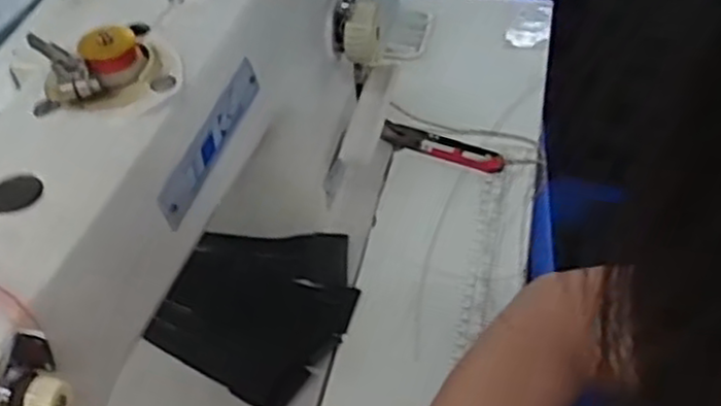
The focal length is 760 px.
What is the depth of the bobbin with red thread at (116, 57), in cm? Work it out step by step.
Edge pixels: (95, 28), (131, 83)
Physical size ≈ 2.9 cm
Apparent size = √((131 − 95)² + (83 − 28)²) = 66 px
Distance from the camera = focal length × physical size / apparent size = 760 × 2.9 / 66 = 33.4 cm
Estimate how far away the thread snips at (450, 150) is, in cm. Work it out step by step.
Edge pixels: (381, 132), (504, 167)
Physical size ≈ 10.2 cm
Apparent size = √((504 − 381)² + (167 − 132)²) = 128 px
Distance from the camera = focal length × physical size / apparent size = 760 × 10.2 / 128 = 60.6 cm
